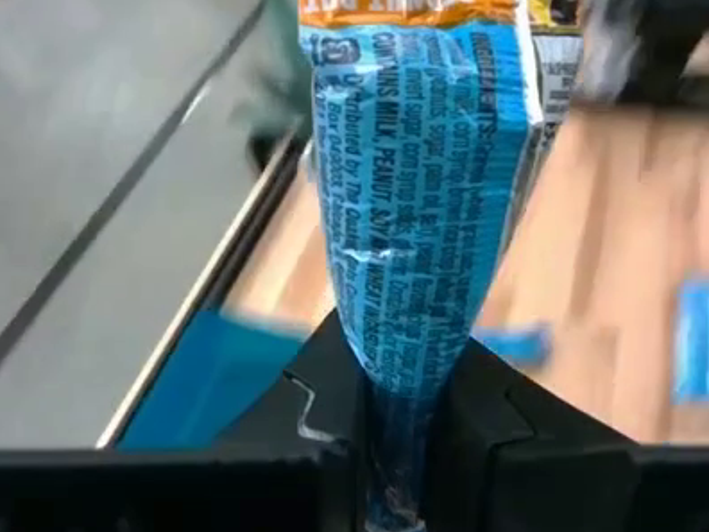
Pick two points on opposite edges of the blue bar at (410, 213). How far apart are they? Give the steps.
True size: about 2.2 cm
Edges: (321, 222), (514, 203)
Size in pixels = sqrt((514 - 321)^2 + (222 - 203)^2) = 194 px
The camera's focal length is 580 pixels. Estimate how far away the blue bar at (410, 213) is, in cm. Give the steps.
Distance = focal length * true size / size in pixels = 580 * 2.2 / 194 = 6.6 cm
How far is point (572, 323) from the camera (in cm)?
50.3
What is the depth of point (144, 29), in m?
2.724
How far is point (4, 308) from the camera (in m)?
1.791
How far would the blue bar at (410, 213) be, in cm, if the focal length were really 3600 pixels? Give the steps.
Distance = focal length * true size / size in pixels = 3600 * 2.2 / 194 = 40.8 cm
